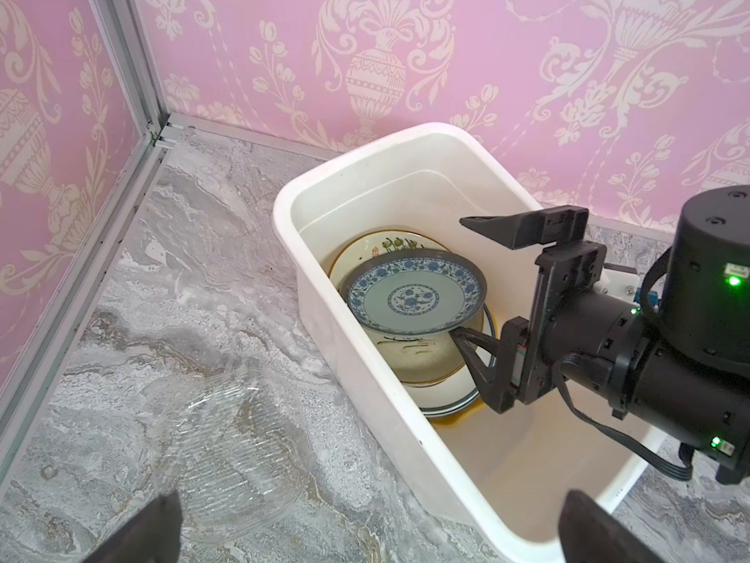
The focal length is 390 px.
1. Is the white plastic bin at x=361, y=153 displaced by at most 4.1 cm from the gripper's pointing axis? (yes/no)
yes
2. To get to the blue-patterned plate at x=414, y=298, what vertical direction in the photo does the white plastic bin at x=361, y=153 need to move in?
down
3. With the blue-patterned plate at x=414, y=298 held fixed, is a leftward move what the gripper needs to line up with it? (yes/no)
no
